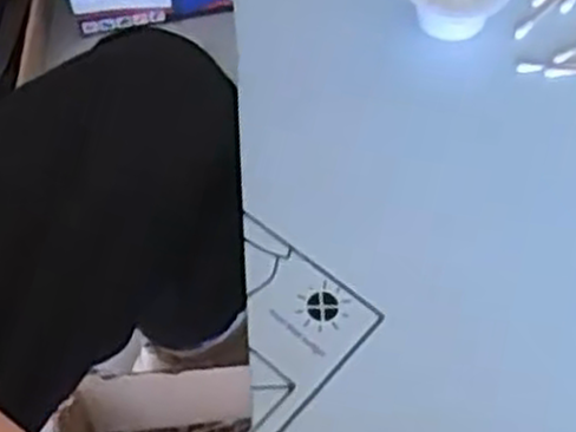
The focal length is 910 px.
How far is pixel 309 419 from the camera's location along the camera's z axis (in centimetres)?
38.4

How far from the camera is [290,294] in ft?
1.338

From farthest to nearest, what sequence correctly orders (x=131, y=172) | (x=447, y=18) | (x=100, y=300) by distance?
(x=100, y=300)
(x=131, y=172)
(x=447, y=18)

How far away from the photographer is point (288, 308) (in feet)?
1.329

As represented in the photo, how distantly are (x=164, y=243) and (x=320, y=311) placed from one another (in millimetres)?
212

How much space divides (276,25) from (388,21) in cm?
6.5

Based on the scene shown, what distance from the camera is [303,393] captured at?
38.6 cm

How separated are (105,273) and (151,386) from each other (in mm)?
159

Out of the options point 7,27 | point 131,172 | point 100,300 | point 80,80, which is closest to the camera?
point 80,80

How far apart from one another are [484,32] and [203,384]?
1.274 feet

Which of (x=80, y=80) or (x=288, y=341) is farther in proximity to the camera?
(x=80, y=80)

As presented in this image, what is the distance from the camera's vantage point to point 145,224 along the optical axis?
588 mm

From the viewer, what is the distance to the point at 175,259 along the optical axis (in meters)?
0.600

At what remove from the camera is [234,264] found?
23.99 inches

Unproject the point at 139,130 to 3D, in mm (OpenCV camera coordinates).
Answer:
(-89, -51, 541)

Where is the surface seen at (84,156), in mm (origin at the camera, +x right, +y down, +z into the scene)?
(-126, -37, 561)

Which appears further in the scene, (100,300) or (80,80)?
(100,300)

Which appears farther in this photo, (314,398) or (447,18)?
(447,18)

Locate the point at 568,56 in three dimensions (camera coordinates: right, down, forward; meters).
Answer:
(0.140, -0.080, 0.462)

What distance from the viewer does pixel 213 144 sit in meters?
0.538

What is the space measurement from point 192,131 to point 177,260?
0.346 ft

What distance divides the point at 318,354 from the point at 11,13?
732mm

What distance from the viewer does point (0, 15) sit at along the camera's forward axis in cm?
99.2
